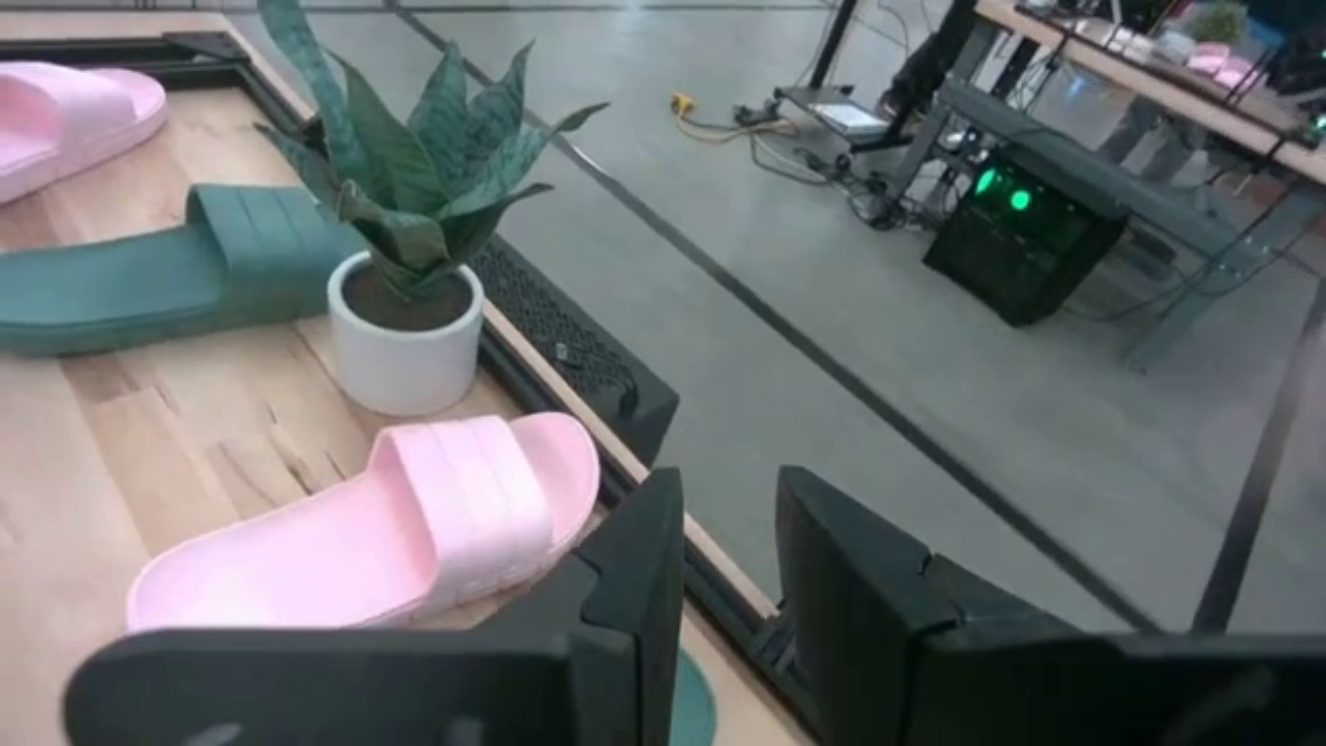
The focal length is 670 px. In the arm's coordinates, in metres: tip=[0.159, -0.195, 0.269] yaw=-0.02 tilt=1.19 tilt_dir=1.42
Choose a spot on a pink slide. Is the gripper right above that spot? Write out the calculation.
Pink slide: pixel (458, 517)
Going straight down, the gripper lands: below the image
Gap right in the image ≈ -0.052 m
Gap up in the image ≈ 0.134 m
Image right, in the arm's axes = (cos(yaw), sin(yaw)) = (cos(-0.02), sin(-0.02)) = (1.000, -0.020)
Image up, in the arm's axes = (-sin(yaw), cos(yaw)) = (0.020, 1.000)
Move = gap right × image right + gap up × image up = -0.052 × (1.000, -0.020) + 0.134 × (0.020, 1.000) = (-0.049, 0.135) m
Target = tip + move = (0.159, -0.195) + (-0.049, 0.135) = (0.110, -0.060) m
Length of the move = √((-0.049)² + 0.135²) = 0.144 m
Lined up (within 0.02 m)? 0.144 ≥ 0.02, so no
